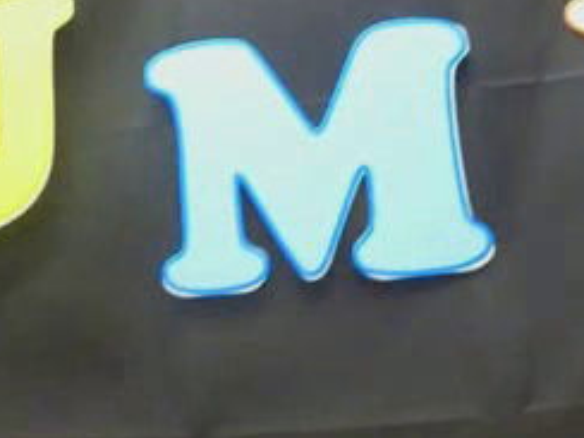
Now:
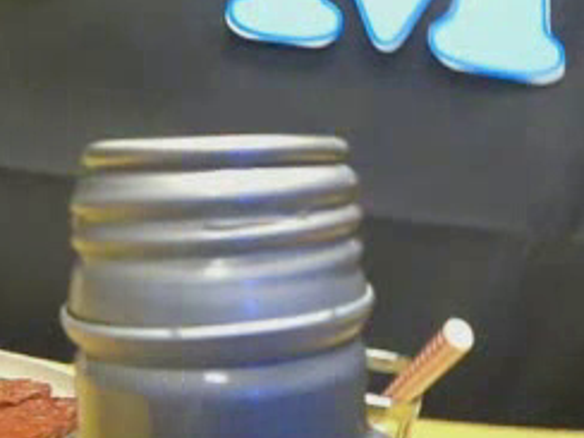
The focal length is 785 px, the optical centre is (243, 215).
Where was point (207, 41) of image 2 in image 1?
[155, 303]
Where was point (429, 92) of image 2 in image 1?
[366, 305]
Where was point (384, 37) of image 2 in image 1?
[310, 267]
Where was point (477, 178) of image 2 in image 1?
[430, 377]
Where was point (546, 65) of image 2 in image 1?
[475, 252]
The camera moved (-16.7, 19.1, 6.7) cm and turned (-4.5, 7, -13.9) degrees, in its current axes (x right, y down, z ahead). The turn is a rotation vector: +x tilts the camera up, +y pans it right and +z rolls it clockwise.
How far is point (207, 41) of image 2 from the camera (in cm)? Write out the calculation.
In image 1: (155, 303)
Lens distortion: too large to triangulate
Depth by eye ≈ 71.4 cm
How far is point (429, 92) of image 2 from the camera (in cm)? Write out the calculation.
In image 1: (366, 305)
Lens distortion: too large to triangulate
Depth by eye ≈ 70.9 cm
